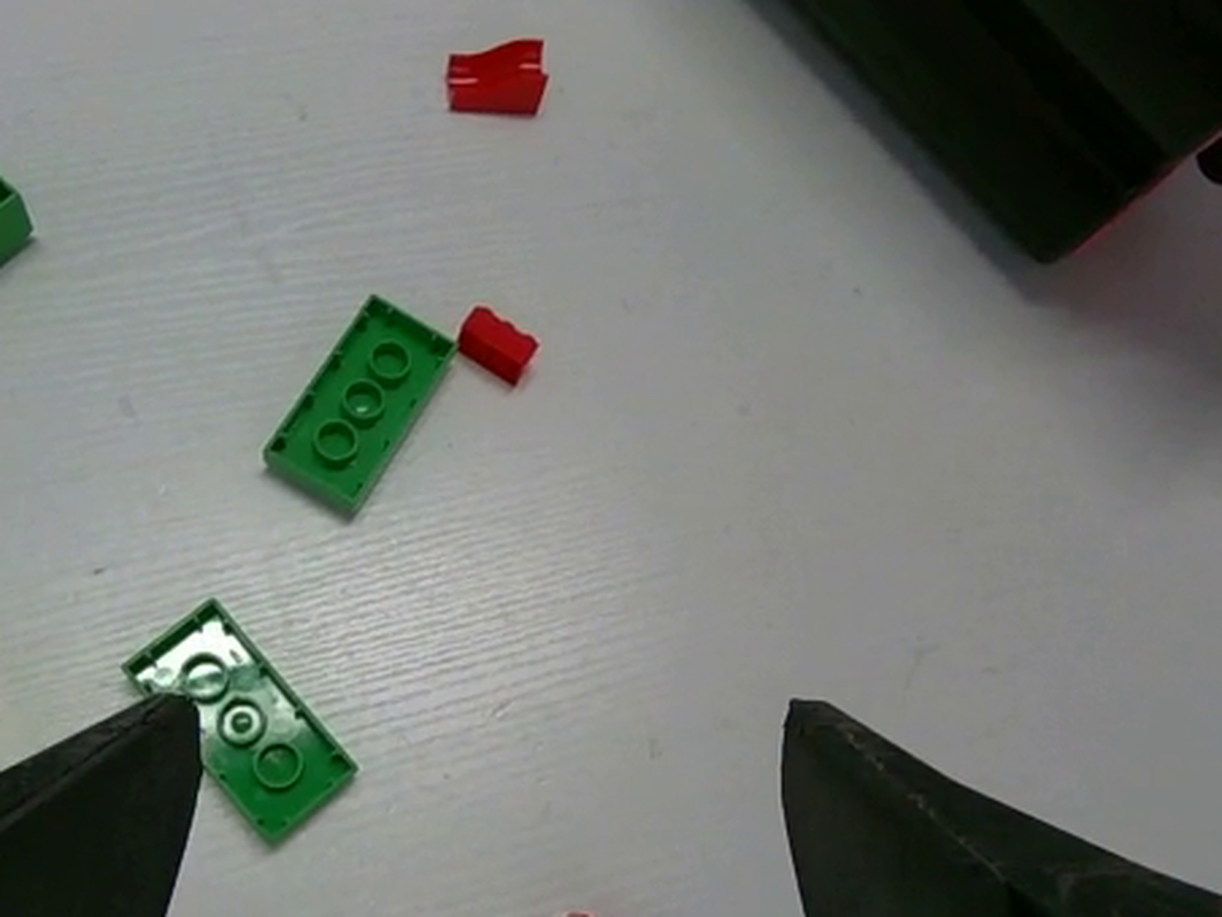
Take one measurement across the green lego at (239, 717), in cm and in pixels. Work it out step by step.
Physical size ≈ 6.6 cm
Endpoints: (169, 633), (316, 810)
Apparent size = sqrt((316 - 169)^2 + (810 - 633)^2) = 230 px
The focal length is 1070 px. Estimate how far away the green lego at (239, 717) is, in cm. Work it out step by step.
Depth = focal length * physical size / apparent size = 1070 * 6.6 / 230 = 30.7 cm
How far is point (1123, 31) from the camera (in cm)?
32.1
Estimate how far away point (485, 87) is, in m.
0.367
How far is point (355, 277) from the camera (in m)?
0.347
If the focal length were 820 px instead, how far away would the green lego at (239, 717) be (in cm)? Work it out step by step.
Depth = focal length * physical size / apparent size = 820 * 6.6 / 230 = 23.5 cm
